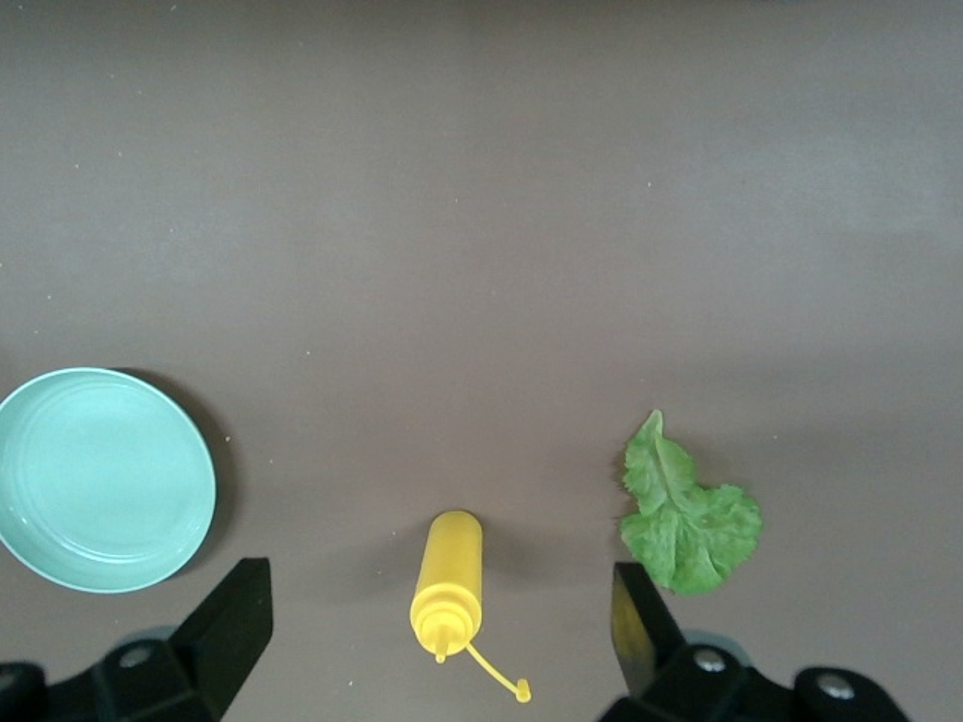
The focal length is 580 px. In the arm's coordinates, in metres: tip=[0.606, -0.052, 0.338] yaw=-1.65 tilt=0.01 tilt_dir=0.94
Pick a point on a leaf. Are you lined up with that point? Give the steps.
Leaf: at (689, 533)
Going straight down, the gripper lands at: (471, 388)
Offset right in the image ~ 0.190 m
Offset up in the image ~ -0.130 m
Image right, in the arm's axes = (cos(yaw), sin(yaw)) = (cos(-1.65), sin(-1.65)) = (-0.079, -0.997)
Image up, in the arm's axes = (-sin(yaw), cos(yaw)) = (0.997, -0.079)
Move = offset right * image right + offset up * image up = 0.190 * (-0.079, -0.997) + (-0.130) * (0.997, -0.079) = (-0.145, -0.179) m
New position = tip + move = (0.606, -0.052) + (-0.145, -0.179) = (0.461, -0.231) m
Distance to move = sqrt((-0.145)**2 + (-0.179)**2) = 0.230 m
Lined up (within 0.02 m)? 0.230 >= 0.02, so no
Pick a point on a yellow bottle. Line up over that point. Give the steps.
Yellow bottle: at (446, 605)
Going straight down, the gripper lands at: (471, 388)
Offset right in the image ~ -0.016 m
Offset up in the image ~ -0.119 m
Image right, in the arm's axes = (cos(yaw), sin(yaw)) = (cos(-1.65), sin(-1.65)) = (-0.079, -0.997)
Image up, in the arm's axes = (-sin(yaw), cos(yaw)) = (0.997, -0.079)
Move = offset right * image right + offset up * image up = -0.016 * (-0.079, -0.997) + (-0.119) * (0.997, -0.079) = (-0.117, 0.025) m
New position = tip + move = (0.606, -0.052) + (-0.117, 0.025) = (0.489, -0.027) m
Distance to move = sqrt((-0.117)**2 + 0.025**2) = 0.120 m
Lined up already (within 0.02 m)? 0.120 >= 0.02, so no
